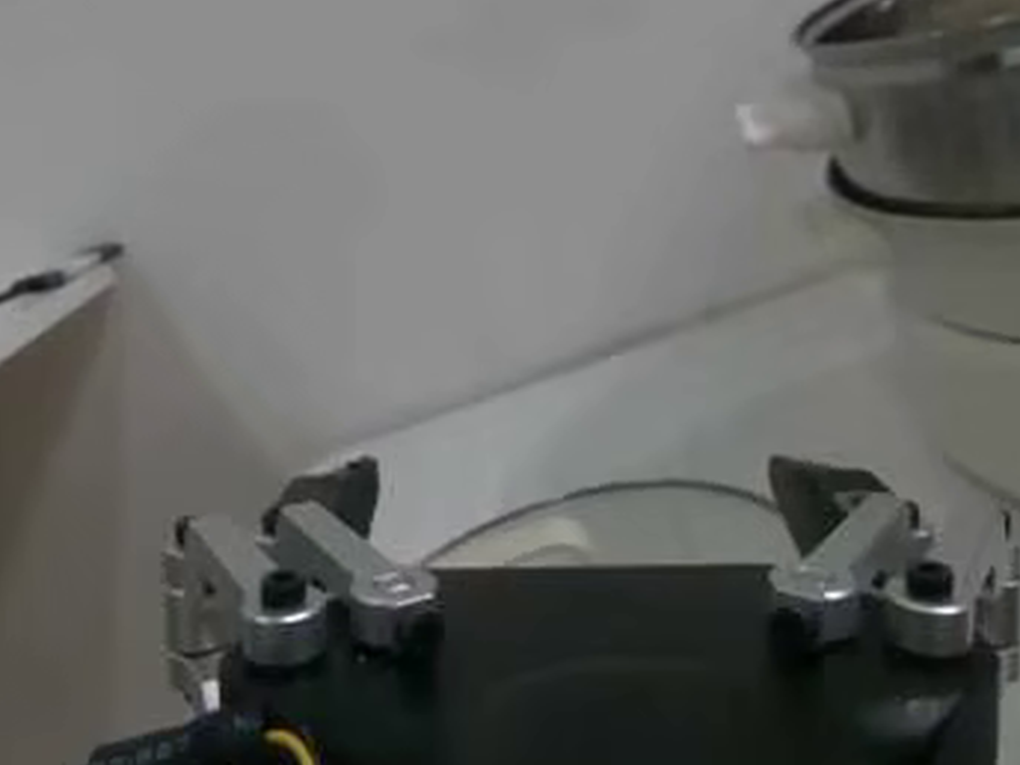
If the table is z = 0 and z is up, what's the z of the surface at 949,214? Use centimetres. Its height is 14.7 cm.
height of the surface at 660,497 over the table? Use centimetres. It's 0.0 cm up.
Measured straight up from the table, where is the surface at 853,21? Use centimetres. Its height is 20.4 cm.
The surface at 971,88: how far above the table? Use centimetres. Its height is 19.7 cm.
